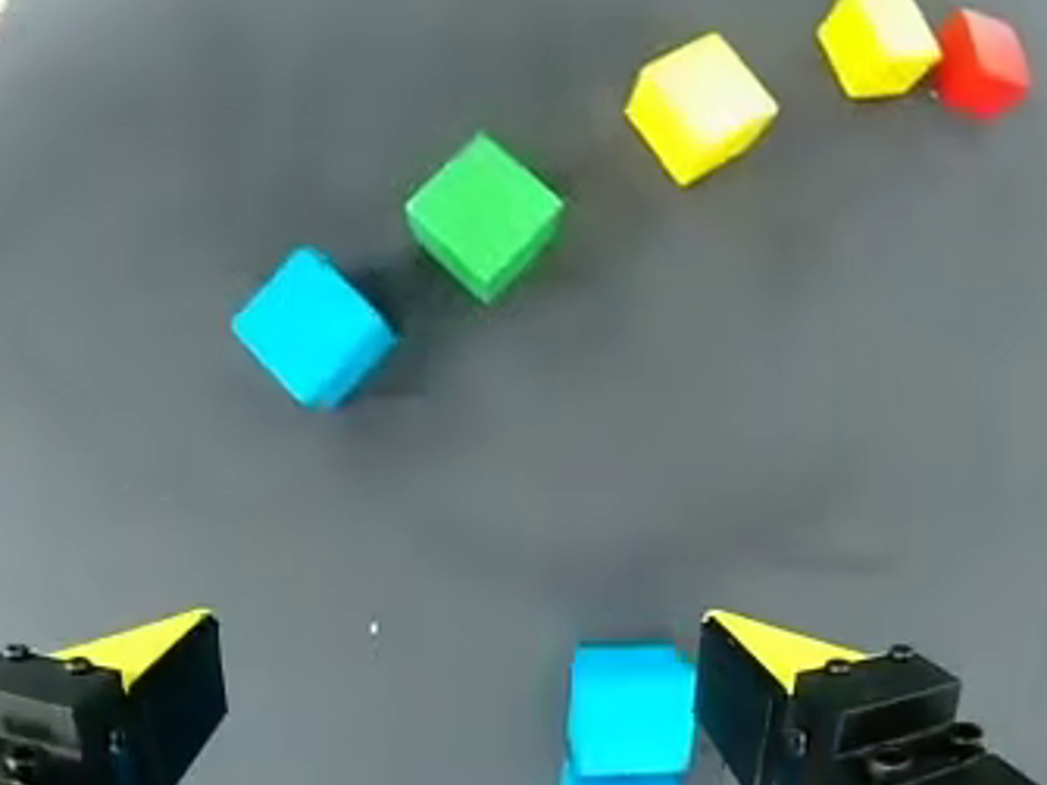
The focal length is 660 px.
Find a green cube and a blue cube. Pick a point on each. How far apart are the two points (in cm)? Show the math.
Green cube: pixel (485, 217), depth ≈ 16.4 cm
Blue cube: pixel (307, 326), depth ≈ 16.2 cm
Difference across the image ≈ 5.3 cm
Depth difference = 16.4 - 16.2 = 0.2 cm
Straight-line distance = sqrt(difference across the image^2 + depth difference^2) = sqrt(5.3^2 + 0.2^2) = 5.3 cm
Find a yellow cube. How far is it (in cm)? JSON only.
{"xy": [876, 35], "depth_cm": 16.7}
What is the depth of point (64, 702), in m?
0.061
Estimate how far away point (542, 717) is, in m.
0.182
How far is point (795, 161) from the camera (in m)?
0.193
